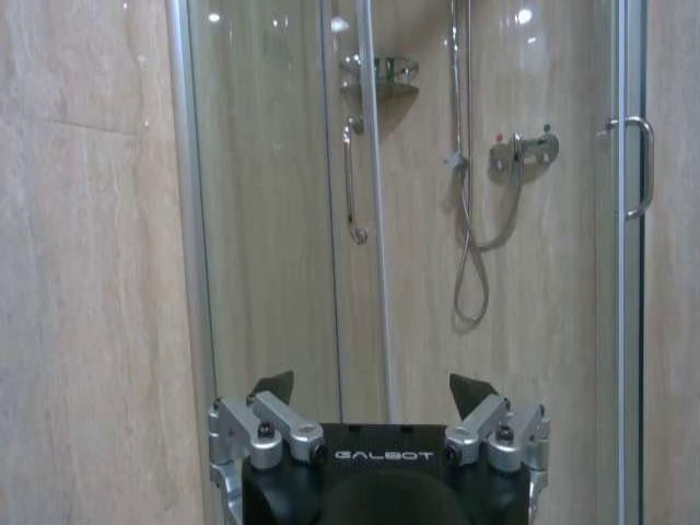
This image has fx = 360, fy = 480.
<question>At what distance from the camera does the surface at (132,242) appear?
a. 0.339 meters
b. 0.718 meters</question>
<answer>b. 0.718 meters</answer>
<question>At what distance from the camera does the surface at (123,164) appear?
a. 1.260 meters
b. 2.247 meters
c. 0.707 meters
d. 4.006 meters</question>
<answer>c. 0.707 meters</answer>
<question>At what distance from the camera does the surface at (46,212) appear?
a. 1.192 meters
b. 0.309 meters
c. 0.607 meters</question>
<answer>c. 0.607 meters</answer>
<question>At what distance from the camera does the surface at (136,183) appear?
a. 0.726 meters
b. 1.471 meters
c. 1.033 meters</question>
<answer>a. 0.726 meters</answer>
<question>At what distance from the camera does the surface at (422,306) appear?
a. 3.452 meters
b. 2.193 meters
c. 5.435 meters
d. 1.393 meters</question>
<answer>d. 1.393 meters</answer>
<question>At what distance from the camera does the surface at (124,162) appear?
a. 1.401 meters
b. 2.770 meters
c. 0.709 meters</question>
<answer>c. 0.709 meters</answer>
